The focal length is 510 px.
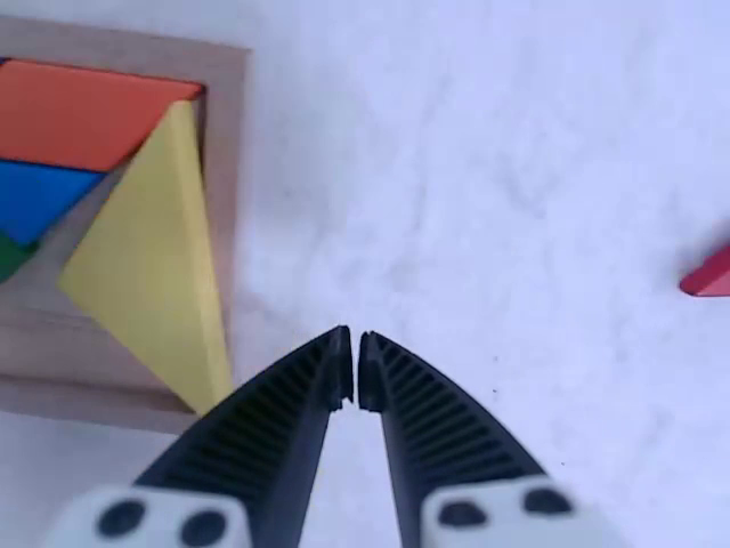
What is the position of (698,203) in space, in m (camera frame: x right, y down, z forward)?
(0.092, -0.020, 0.148)

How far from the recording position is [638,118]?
0.460ft

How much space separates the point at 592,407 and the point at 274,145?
0.135m

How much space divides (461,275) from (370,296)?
0.029 m

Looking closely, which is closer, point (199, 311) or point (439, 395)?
point (439, 395)

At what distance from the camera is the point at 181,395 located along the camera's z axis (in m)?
0.174

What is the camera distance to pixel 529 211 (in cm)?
15.0

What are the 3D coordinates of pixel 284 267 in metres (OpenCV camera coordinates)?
(-0.029, -0.002, 0.161)

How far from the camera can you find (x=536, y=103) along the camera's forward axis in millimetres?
139

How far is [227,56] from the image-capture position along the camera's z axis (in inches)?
5.37

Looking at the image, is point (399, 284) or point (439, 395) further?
point (399, 284)

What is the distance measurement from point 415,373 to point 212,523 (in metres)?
0.050

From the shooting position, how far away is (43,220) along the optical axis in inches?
6.00

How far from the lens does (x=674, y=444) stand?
181 mm

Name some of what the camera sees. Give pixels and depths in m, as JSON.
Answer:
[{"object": "big yellow triangle", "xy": [159, 256], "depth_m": 0.154}]

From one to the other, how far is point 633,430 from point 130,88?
19.1cm

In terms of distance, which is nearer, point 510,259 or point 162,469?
point 162,469

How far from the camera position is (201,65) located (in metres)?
0.137
